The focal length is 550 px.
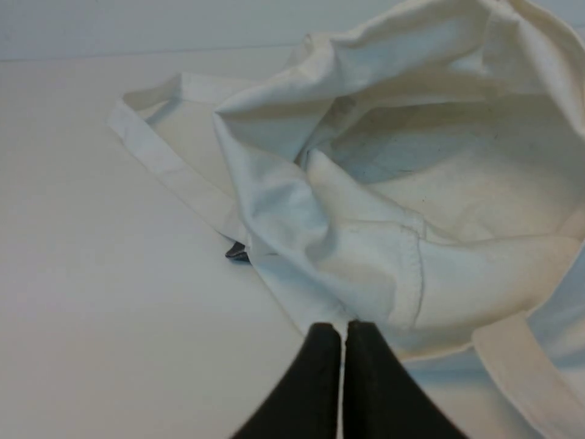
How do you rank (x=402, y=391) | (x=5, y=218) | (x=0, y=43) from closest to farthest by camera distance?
(x=402, y=391)
(x=5, y=218)
(x=0, y=43)

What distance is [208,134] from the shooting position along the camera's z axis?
0.431m

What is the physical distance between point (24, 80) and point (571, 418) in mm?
500

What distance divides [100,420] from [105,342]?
0.045m

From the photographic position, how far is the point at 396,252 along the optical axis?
26.9cm

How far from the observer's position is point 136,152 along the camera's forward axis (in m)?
0.415

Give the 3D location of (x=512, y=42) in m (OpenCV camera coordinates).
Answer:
(0.106, -0.085, 0.259)

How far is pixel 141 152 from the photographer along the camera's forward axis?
1.361ft

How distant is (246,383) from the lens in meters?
0.268

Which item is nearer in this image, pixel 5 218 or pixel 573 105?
pixel 573 105

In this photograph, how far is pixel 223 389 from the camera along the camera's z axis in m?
0.266

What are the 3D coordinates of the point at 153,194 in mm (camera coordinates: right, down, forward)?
(-93, -17, 380)

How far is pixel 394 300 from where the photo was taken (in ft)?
0.866

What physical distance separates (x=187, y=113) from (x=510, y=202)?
0.261 meters

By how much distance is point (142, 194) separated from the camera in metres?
0.380

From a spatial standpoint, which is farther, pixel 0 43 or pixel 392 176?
pixel 0 43

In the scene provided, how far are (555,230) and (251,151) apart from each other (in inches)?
7.41

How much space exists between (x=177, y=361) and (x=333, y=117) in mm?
162

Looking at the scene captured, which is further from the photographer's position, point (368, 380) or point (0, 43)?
point (0, 43)

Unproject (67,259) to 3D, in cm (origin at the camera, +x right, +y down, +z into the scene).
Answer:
(-13.3, 2.4, 33.7)

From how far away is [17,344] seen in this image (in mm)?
292

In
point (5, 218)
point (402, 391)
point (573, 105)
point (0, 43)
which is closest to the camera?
point (402, 391)

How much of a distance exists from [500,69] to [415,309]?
13.0 centimetres
